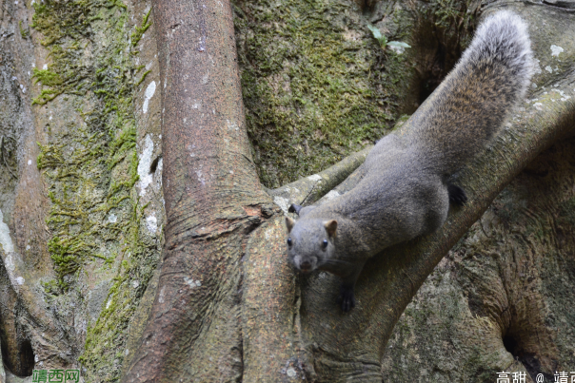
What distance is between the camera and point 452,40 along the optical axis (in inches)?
187

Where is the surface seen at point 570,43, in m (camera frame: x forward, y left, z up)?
(3.74, -2.20, 1.15)

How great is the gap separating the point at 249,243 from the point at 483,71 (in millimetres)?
2085

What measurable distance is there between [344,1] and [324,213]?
8.53 feet

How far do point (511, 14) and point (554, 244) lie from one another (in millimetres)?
2032

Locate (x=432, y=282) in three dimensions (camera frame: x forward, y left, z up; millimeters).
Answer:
(4232, -1258, -791)

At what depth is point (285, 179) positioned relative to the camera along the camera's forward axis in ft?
14.0

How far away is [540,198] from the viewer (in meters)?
4.41

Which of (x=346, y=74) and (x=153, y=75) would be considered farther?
(x=346, y=74)

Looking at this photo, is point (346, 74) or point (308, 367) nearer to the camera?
point (308, 367)

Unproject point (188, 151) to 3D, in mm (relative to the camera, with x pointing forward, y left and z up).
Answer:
(2952, 591, 238)

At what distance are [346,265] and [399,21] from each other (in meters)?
2.92

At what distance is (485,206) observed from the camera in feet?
10.9

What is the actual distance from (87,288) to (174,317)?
1522mm

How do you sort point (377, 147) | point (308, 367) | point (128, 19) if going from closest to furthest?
point (308, 367), point (377, 147), point (128, 19)

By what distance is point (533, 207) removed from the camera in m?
4.39

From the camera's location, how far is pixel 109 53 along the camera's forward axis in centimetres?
446

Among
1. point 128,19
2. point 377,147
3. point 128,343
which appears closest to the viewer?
point 128,343

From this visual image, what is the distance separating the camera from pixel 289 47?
15.2ft

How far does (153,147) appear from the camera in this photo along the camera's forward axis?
3747mm

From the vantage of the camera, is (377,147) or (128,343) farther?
(377,147)

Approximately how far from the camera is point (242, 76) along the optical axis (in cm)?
446

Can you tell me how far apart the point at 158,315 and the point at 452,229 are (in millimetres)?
1907
